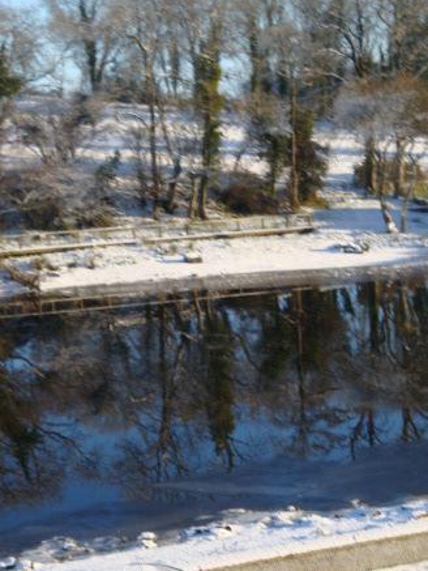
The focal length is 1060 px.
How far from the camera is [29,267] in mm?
39064

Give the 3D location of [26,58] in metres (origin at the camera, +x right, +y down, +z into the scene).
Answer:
(-8.37, -10.15, 47.84)

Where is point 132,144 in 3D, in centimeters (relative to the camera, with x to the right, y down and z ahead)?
(-398, -688, 5193)

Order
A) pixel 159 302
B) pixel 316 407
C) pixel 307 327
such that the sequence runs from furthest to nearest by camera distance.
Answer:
pixel 159 302
pixel 307 327
pixel 316 407

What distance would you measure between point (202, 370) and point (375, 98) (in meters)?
24.0

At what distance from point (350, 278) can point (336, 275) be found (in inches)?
31.8

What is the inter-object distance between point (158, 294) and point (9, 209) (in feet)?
37.3

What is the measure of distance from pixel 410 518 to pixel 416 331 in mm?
16087

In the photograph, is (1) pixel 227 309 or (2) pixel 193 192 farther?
(2) pixel 193 192

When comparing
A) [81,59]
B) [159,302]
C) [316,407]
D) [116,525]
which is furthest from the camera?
[81,59]

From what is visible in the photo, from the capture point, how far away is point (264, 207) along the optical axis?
50.8m

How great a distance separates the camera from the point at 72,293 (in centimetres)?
3641

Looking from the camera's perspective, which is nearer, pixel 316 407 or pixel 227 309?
pixel 316 407

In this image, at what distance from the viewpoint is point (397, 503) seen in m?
14.1

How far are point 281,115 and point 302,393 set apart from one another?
1293 inches

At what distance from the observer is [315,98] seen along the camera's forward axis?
5593 cm

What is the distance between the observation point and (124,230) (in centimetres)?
4394

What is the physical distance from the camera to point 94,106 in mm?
51472

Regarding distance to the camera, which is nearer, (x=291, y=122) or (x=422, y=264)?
(x=422, y=264)

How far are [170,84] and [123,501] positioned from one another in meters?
39.3

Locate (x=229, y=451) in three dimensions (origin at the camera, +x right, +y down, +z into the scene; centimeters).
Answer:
(25, 275, 1749)

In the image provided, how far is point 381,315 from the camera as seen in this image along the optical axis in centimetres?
3099

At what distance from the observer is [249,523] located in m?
13.5
